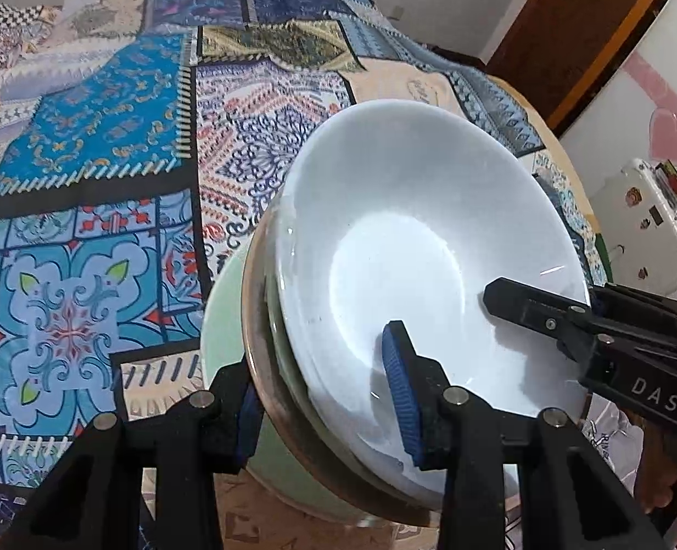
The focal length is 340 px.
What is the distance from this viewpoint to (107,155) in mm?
219

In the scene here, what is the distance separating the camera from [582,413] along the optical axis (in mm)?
107

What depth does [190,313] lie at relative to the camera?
7.28 inches

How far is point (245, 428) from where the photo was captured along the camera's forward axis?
77 millimetres

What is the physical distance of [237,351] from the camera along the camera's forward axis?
0.158 metres

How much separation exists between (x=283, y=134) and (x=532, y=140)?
0.326 meters

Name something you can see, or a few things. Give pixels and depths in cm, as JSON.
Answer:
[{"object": "thin brown-edged dish", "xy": [256, 332], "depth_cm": 9.1}, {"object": "pale green ceramic bowl", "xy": [225, 332], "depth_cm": 15.8}, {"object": "patchwork-patterned tablecloth", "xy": [82, 167], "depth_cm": 20.6}, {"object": "glossy white ceramic bowl", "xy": [417, 245], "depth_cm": 15.0}]

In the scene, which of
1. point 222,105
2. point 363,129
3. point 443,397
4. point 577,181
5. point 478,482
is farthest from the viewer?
point 577,181

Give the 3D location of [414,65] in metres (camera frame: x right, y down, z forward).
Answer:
(0.126, -0.337, 0.460)

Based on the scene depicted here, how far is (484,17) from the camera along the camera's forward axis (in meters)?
1.555

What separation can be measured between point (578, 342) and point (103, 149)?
0.337 meters

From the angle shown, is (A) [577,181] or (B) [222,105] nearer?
(B) [222,105]

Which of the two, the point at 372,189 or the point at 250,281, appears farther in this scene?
the point at 372,189

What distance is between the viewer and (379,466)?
78mm

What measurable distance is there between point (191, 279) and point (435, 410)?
0.167m

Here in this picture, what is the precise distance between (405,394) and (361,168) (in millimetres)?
84

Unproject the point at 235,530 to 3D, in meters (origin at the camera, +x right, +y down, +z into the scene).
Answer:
(-0.051, 0.132, 0.130)

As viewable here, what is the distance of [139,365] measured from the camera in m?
0.166
